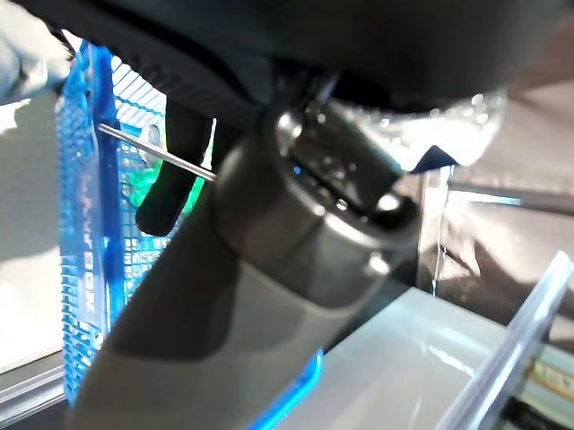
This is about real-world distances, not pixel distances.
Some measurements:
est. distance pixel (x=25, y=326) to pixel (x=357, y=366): 77.5 centimetres
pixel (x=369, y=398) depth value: 69.4 centimetres
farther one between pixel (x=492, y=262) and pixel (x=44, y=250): pixel (x=492, y=262)
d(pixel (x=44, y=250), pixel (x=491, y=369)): 79.1 centimetres
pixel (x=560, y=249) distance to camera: 91.4 centimetres
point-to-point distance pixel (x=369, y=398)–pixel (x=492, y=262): 76.7 centimetres
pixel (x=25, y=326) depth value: 49.4 centimetres
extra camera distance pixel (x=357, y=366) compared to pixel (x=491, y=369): 35.4 centimetres
